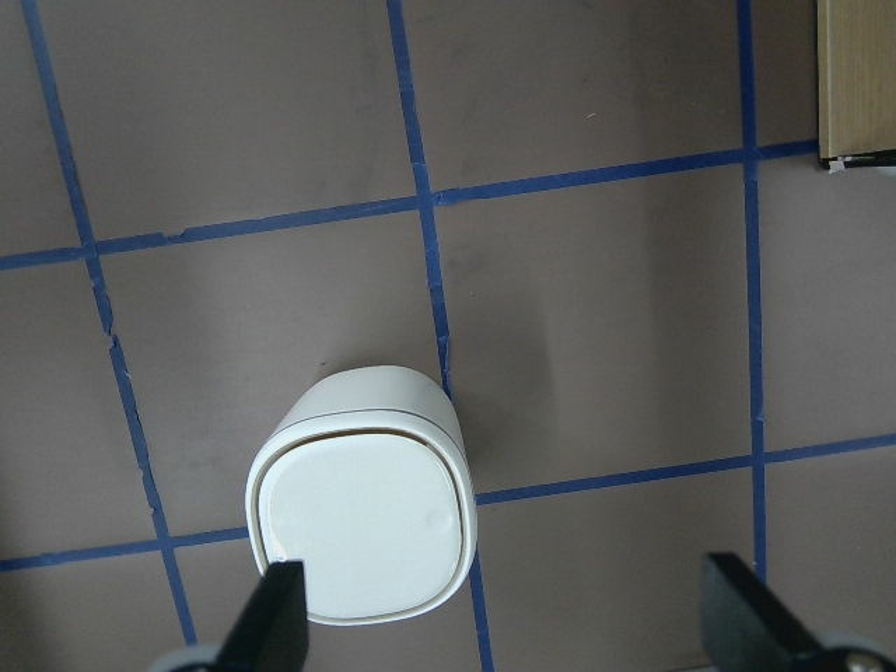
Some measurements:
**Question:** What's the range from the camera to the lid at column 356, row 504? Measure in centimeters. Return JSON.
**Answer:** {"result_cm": 37.0}

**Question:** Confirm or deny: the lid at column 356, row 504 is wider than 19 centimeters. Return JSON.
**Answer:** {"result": false}

